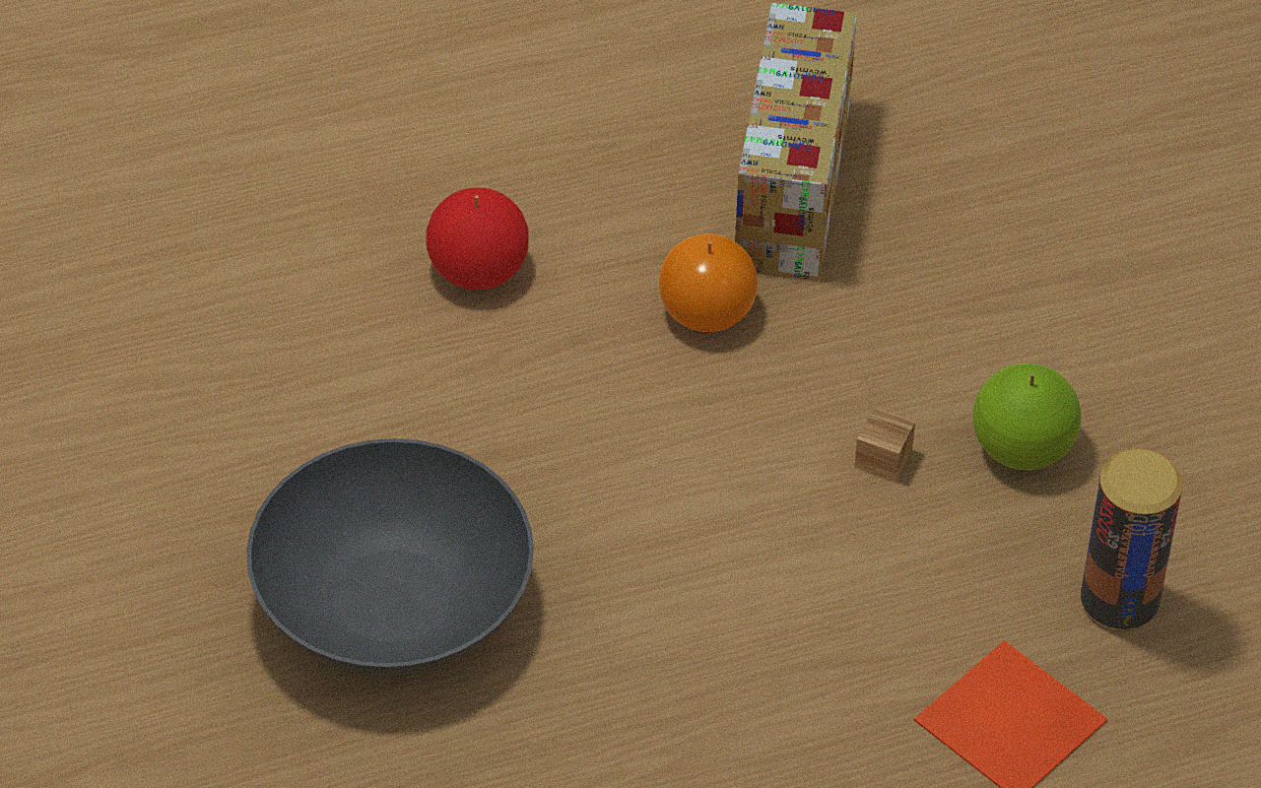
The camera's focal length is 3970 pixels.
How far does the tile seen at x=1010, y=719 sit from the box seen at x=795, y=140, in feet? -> 1.5
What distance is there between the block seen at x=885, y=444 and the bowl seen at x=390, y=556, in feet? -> 1.1
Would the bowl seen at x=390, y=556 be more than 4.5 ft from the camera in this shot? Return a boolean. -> true
